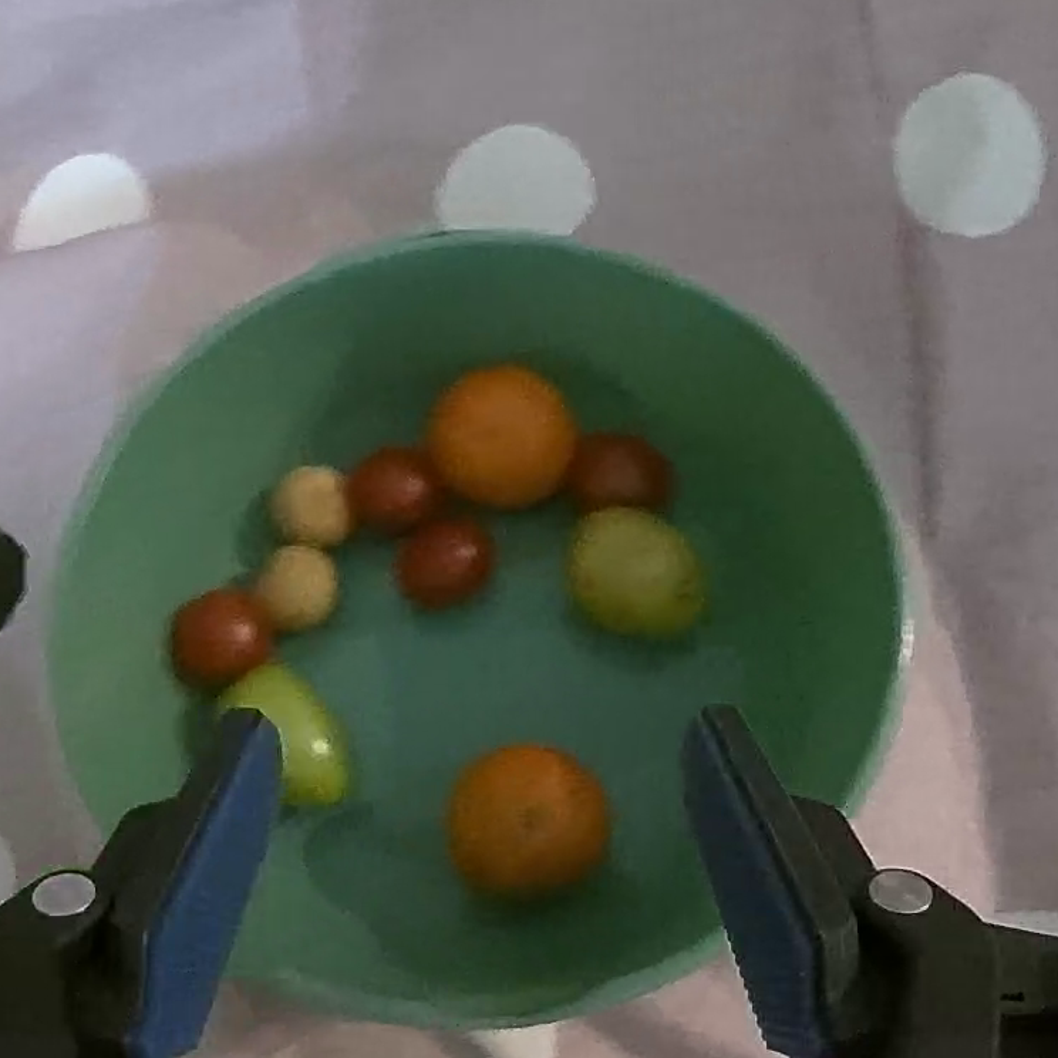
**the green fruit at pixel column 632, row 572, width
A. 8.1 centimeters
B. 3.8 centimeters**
B

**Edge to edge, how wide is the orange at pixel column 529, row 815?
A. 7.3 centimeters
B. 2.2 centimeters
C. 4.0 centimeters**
C

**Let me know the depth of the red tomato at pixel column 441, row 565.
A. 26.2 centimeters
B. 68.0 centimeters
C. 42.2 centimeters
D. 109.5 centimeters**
A

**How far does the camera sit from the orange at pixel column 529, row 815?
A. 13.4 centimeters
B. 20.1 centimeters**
B

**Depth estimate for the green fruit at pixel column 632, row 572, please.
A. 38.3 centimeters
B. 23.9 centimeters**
B

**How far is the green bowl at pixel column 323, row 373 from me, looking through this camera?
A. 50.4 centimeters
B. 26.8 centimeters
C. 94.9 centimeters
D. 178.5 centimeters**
B

